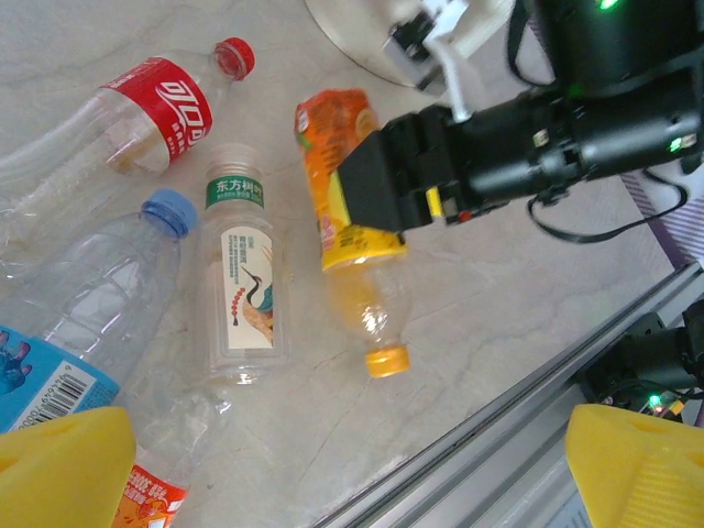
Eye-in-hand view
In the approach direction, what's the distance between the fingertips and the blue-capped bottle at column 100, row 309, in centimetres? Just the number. 12.2
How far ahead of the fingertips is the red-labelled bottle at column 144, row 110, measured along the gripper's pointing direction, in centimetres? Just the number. 21.1
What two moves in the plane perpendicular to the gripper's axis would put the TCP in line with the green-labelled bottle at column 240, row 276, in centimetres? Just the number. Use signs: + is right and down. -6.2, 4.5
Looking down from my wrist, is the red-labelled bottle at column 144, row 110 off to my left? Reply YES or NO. YES
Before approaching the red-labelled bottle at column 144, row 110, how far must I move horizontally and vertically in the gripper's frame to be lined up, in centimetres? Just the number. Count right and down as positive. -12.4, -4.2
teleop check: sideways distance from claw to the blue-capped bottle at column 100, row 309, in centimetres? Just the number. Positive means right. -12.7
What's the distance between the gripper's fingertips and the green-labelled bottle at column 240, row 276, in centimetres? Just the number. 17.6
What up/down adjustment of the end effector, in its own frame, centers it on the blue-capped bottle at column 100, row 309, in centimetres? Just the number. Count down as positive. 4.6
